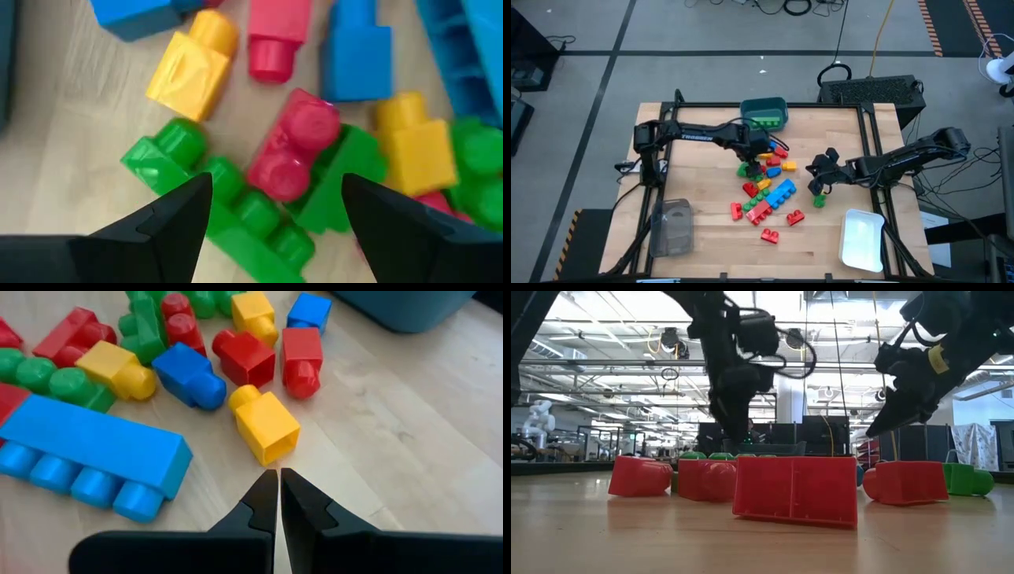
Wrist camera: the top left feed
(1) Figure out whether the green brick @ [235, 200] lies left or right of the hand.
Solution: Left
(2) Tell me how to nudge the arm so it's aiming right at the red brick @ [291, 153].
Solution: 9 mm to the right, 5 mm up
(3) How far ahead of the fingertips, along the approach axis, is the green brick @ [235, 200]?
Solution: 31 mm
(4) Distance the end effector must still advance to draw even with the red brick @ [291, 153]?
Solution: 26 mm
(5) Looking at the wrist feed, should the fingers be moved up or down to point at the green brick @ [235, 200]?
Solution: Down
